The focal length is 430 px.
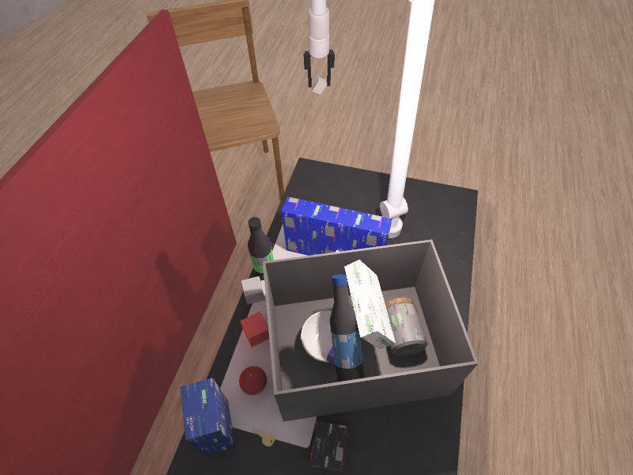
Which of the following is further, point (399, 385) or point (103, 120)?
point (103, 120)

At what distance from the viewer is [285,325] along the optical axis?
1.117 meters

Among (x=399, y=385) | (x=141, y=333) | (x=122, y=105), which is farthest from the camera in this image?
(x=141, y=333)

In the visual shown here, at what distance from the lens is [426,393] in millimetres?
967

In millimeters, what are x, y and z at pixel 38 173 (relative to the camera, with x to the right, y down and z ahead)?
(-568, -130, 871)

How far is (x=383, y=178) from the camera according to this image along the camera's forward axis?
4.661 feet

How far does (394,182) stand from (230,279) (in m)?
1.106

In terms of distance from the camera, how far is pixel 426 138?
2512mm

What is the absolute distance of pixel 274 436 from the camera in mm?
962

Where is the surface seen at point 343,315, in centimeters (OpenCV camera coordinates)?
(5.4, 15.9, 87.1)

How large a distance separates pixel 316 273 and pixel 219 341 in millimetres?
932

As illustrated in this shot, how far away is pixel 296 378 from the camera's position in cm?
103.8

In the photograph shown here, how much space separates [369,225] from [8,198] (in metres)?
0.772

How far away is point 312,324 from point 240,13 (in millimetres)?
1420

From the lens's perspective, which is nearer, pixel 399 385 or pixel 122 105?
pixel 399 385

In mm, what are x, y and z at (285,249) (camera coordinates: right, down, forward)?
(-92, 36, 1260)

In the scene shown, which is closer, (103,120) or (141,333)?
(103,120)

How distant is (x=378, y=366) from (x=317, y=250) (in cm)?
35.5

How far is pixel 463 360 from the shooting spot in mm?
894

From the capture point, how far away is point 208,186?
165.5 cm

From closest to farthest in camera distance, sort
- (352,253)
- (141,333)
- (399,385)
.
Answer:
(399,385), (352,253), (141,333)

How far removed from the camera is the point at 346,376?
0.892 m

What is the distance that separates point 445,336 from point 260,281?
0.515 meters
